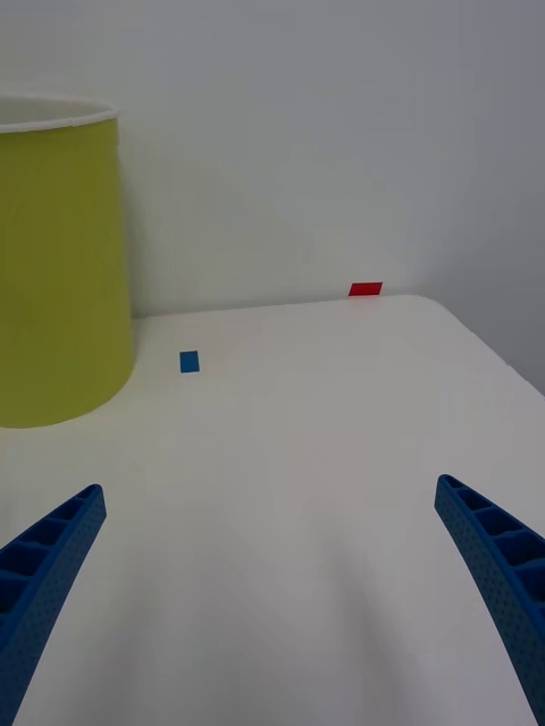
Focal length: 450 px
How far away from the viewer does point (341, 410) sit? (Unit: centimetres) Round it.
40 centimetres.
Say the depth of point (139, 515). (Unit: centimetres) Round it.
31 centimetres.
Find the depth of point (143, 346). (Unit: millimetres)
479 millimetres.
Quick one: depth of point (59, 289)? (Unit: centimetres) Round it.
32 centimetres.
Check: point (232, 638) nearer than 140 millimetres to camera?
No.
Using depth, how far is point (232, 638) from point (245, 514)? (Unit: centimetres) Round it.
8 centimetres.
